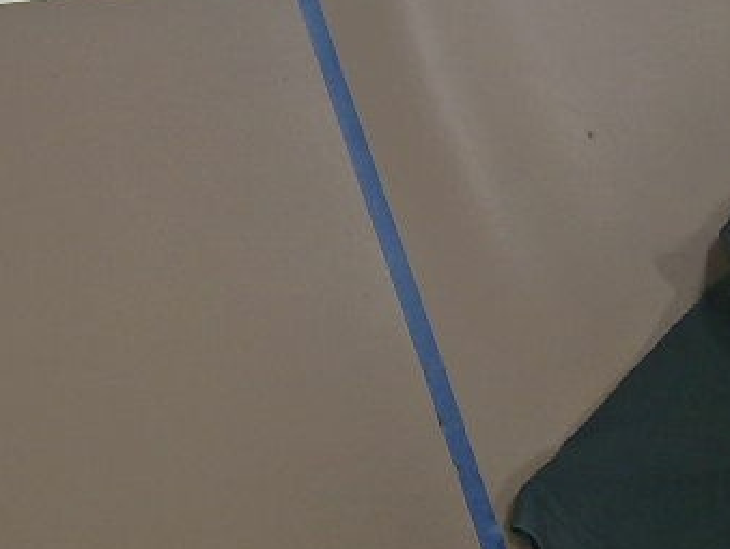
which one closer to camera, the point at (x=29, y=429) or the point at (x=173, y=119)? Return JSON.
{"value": "point at (x=29, y=429)"}
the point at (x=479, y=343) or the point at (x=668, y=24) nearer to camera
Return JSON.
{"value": "point at (x=479, y=343)"}
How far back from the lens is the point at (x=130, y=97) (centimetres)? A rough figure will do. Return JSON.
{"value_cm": 45}
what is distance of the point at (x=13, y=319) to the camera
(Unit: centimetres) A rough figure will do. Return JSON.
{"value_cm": 40}
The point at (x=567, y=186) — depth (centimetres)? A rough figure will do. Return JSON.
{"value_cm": 49}
